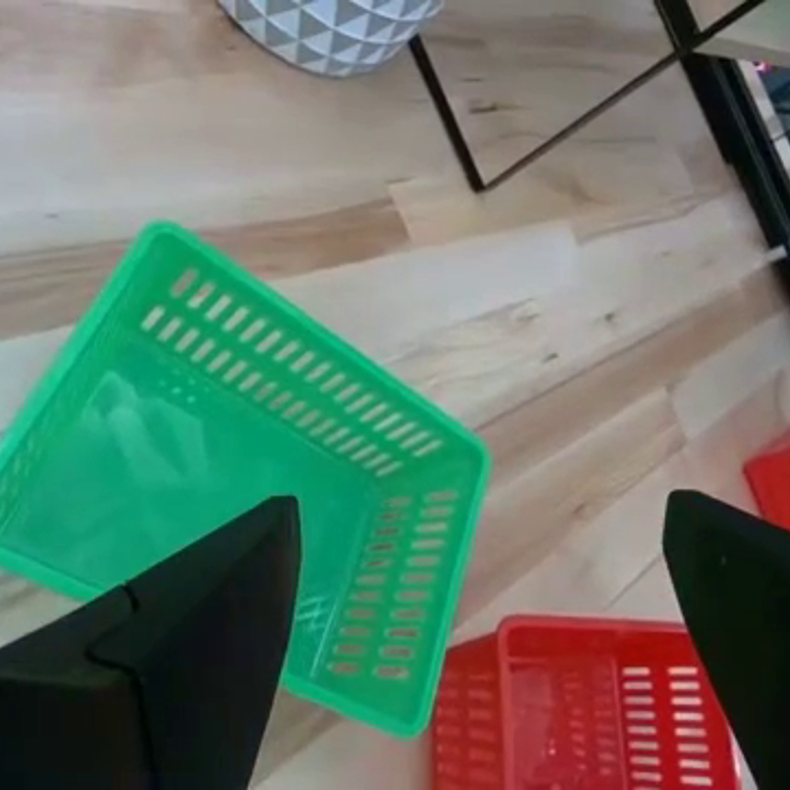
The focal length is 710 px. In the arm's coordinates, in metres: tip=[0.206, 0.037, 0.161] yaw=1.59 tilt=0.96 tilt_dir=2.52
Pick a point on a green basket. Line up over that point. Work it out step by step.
Green basket: pixel (207, 407)
Going straight down, the gripper lands at: (108, 604)
Offset right in the image ≈ 0.026 m
Offset up in the image ≈ 0.076 m
Image right, in the arm's axes = (cos(yaw), sin(yaw)) = (cos(1.59), sin(1.59)) = (-0.019, 1.000)
Image up, in the arm's axes = (-sin(yaw), cos(yaw)) = (-1.000, -0.019)
Move = offset right × image right + offset up × image up = 0.026 × (-0.019, 1.000) + 0.076 × (-1.000, -0.019) = (-0.076, 0.025) m
New position = tip + move = (0.206, 0.037) + (-0.076, 0.025) = (0.130, 0.062) m
Length of the move = √((-0.076)² + 0.025²) = 0.080 m
Lined up before the move (within 0.02 m)? 0.080 ≥ 0.02, so no
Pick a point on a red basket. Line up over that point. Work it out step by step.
Red basket: pixel (578, 709)
Going straight down, the gripper lands at: (108, 604)
Offset right in the image ≈ 0.231 m
Offset up in the image ≈ -0.039 m
Image right, in the arm's axes = (cos(yaw), sin(yaw)) = (cos(1.59), sin(1.59)) = (-0.019, 1.000)
Image up, in the arm's axes = (-sin(yaw), cos(yaw)) = (-1.000, -0.019)
Move = offset right × image right + offset up × image up = 0.231 × (-0.019, 1.000) + (-0.039) × (-1.000, -0.019) = (0.035, 0.232) m
New position = tip + move = (0.206, 0.037) + (0.035, 0.232) = (0.241, 0.269) m
Length of the move = √(0.035² + 0.232²) = 0.235 m
Lined up before the move (within 0.02 m)? 0.235 ≥ 0.02, so no
